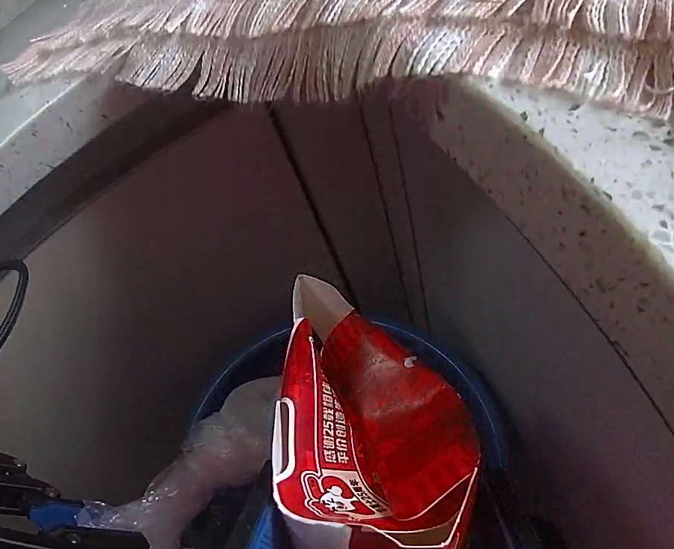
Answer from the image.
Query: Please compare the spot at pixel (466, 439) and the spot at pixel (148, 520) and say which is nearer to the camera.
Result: the spot at pixel (466, 439)
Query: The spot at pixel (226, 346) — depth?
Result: 39.2 cm
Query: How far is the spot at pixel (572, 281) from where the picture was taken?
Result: 9.4 cm
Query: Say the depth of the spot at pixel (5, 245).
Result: 21.7 cm
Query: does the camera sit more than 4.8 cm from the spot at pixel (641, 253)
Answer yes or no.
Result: yes
